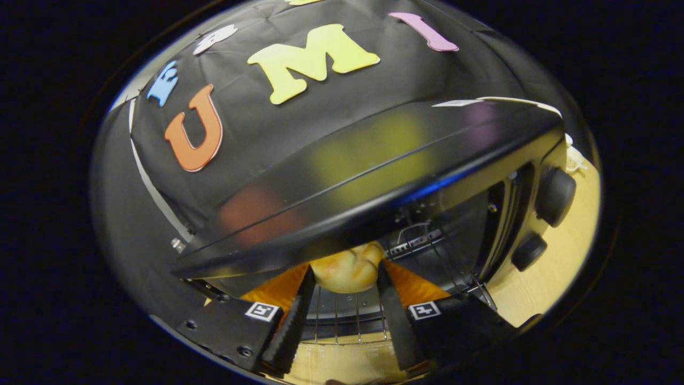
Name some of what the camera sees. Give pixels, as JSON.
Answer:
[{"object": "open toaster oven", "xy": [374, 182]}, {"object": "wire rack", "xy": [336, 321]}, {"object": "bun", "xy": [347, 269]}, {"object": "wooden table", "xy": [556, 256]}]

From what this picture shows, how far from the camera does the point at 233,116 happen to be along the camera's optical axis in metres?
0.373

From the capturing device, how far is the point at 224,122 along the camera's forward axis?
374 millimetres

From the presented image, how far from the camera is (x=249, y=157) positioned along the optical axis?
42.2 centimetres

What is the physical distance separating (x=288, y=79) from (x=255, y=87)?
10.4 centimetres

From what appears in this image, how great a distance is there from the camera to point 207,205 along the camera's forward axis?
0.463 m

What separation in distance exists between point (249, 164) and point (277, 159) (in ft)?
0.302

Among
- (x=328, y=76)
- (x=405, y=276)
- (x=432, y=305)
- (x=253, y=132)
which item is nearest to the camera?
(x=432, y=305)

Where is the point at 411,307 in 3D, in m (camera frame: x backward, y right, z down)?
(-0.062, 0.032, 0.064)

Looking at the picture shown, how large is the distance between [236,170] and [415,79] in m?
0.609

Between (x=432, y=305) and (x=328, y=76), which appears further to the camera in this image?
(x=328, y=76)

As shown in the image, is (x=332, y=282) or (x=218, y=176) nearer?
(x=332, y=282)

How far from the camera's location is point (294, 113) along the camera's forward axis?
39.0 centimetres

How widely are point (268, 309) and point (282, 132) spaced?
1.481 feet

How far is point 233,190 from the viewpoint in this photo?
45.2cm

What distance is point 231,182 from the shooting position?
0.441 meters

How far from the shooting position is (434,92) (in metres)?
0.369

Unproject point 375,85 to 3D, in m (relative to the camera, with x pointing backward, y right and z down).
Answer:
(-0.364, 0.078, -0.338)
